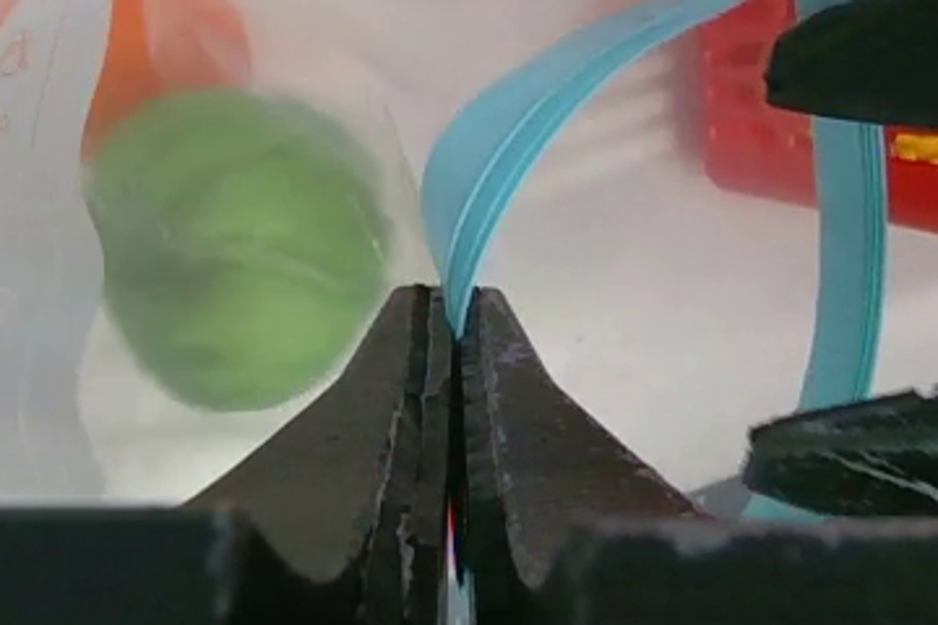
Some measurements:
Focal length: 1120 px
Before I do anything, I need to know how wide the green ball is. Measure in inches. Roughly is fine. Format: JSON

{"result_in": 4}

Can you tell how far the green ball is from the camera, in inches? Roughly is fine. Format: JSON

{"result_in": 13}

